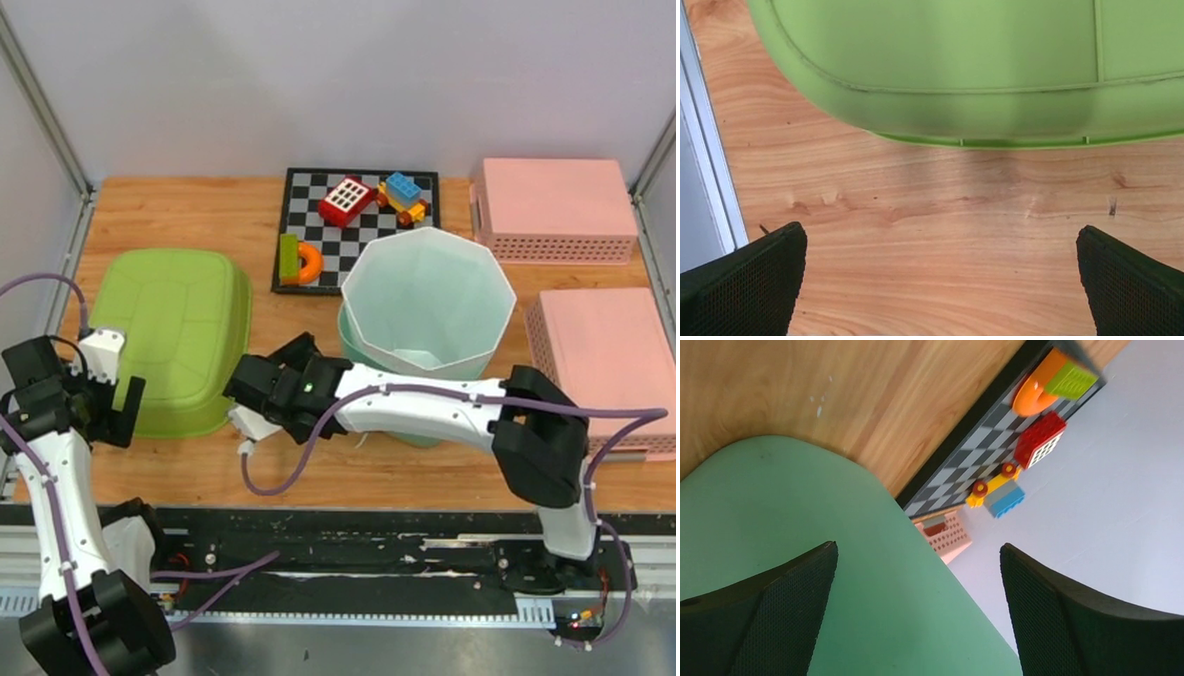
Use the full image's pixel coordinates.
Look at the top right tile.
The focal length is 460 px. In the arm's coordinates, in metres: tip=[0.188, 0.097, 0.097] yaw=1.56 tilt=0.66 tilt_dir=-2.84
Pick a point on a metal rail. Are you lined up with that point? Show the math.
Metal rail: at (684, 94)
Going straight down, the gripper lands at: (983, 169)
Offset right in the image ≈ -0.219 m
Offset up in the image ≈ 0.029 m
Image right, in the arm's axes = (cos(yaw), sin(yaw)) = (cos(1.56), sin(1.56)) = (0.011, 1.000)
Image up, in the arm's axes = (-sin(yaw), cos(yaw)) = (-1.000, 0.011)
Move = offset right × image right + offset up × image up = -0.219 × (0.011, 1.000) + 0.029 × (-1.000, 0.011) = (-0.031, -0.219) m
New position = tip + move = (0.188, 0.097) + (-0.031, -0.219) = (0.157, -0.122) m
Distance to move = √((-0.031)² + (-0.219)²) = 0.221 m
Lined up (within 0.02 m)? 0.221 ≥ 0.02, so no
